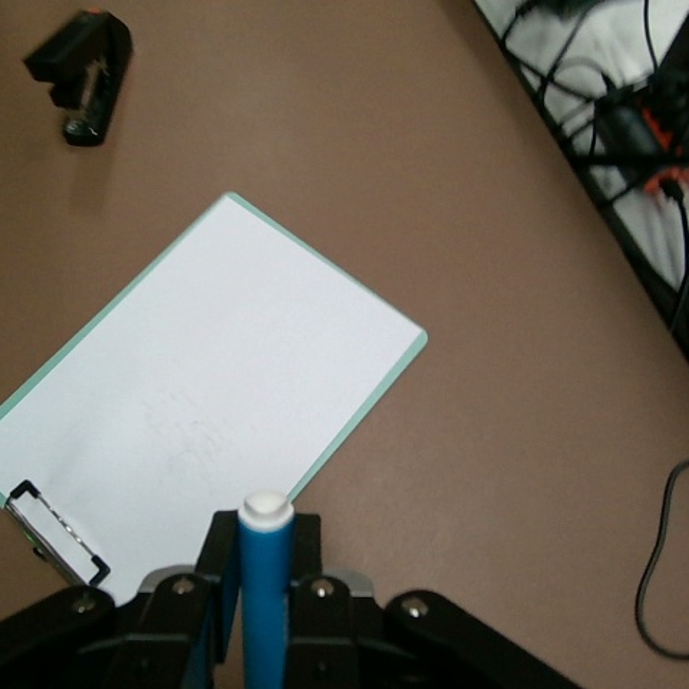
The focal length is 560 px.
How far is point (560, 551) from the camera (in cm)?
37.2
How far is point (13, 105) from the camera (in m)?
0.554
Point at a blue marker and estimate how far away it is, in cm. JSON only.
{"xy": [266, 513], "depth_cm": 14.4}
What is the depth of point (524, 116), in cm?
50.8
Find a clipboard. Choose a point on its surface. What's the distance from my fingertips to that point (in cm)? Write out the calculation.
Where the fingertips would meet: pixel (269, 549), depth: about 16.4 cm
Clipboard: pixel (214, 386), depth: about 42.8 cm
Forward = object depth - fingertip depth = 42.8 - 16.4 = 26.4 cm
Right of the fingertips: about -6.0 cm
Down from the fingertips: about -2.9 cm
Distance = sqrt(forward^2 + right^2 + down^2) = sqrt(26.4^2 + (-6.0)^2 + (-2.9)^2) = 27.2 cm
